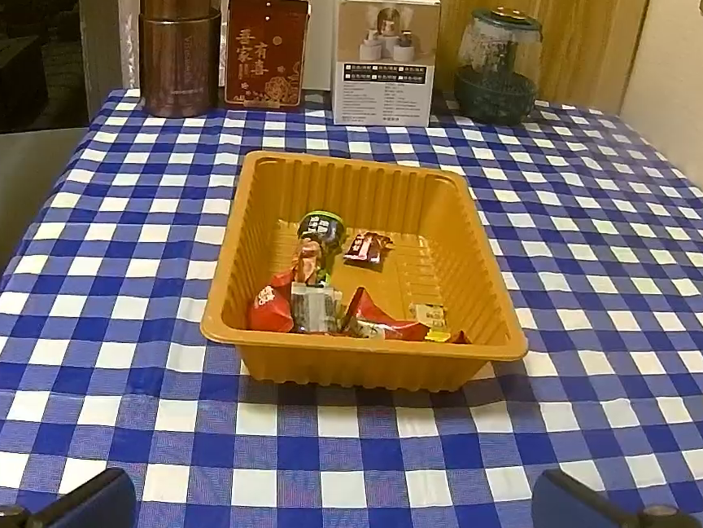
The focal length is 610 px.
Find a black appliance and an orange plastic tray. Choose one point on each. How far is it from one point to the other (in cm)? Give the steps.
Black appliance: pixel (18, 24), depth ≈ 82.0 cm
Orange plastic tray: pixel (482, 252), depth ≈ 48.5 cm
Offset across the image ≈ 78.0 cm
Depth offset = 82.0 - 48.5 = 33.5 cm
Straight-line distance = √(offset across the image² + depth offset²) = √(78.0² + 33.5²) = 84.9 cm
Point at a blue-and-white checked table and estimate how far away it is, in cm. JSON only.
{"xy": [636, 301], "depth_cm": 54.8}
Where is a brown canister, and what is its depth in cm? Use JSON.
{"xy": [181, 44], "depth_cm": 72.9}
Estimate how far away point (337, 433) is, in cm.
40.6
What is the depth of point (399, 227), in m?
0.61
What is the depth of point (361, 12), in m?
0.70
